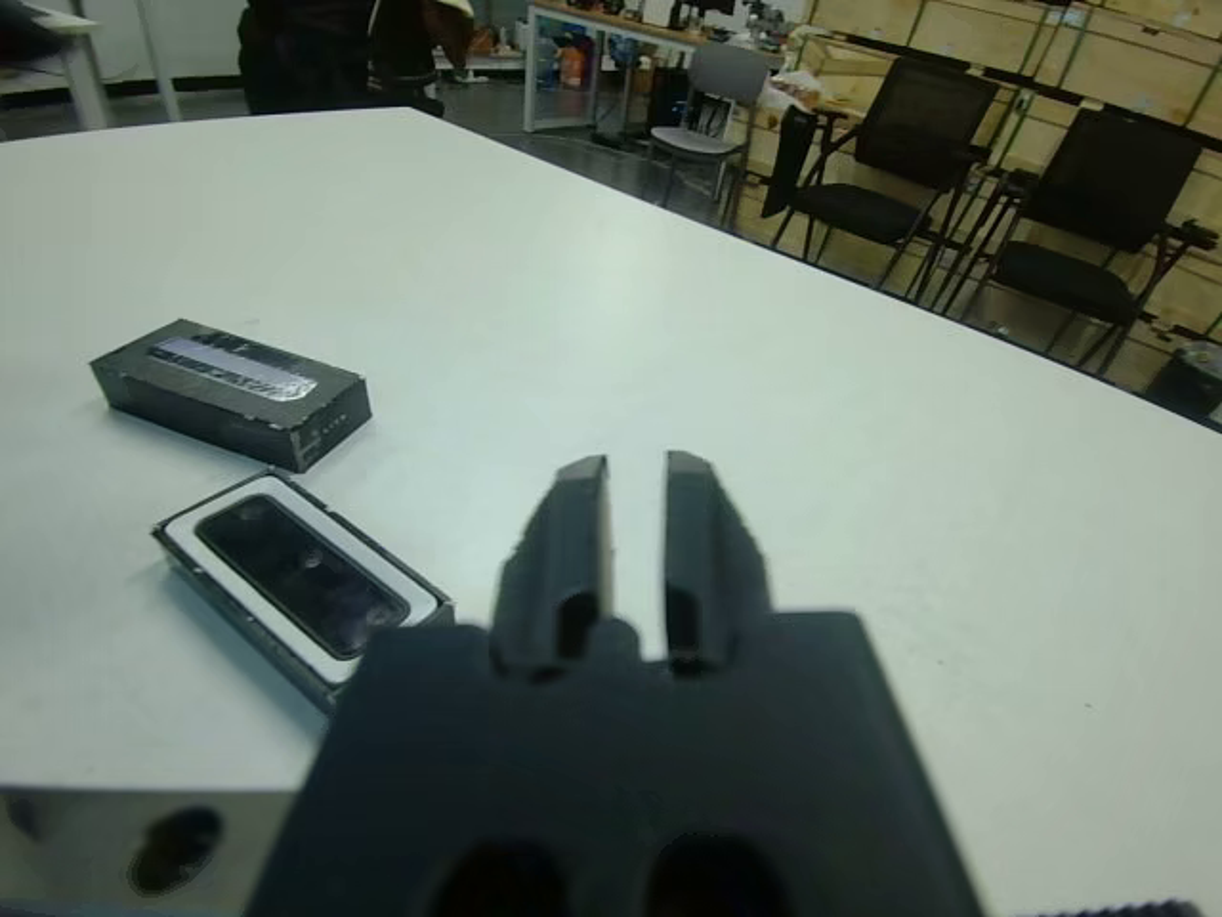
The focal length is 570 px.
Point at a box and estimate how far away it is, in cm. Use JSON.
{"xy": [273, 405], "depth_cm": 25.9}
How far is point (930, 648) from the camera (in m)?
0.251
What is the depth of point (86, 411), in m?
0.271
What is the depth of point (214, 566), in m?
0.197
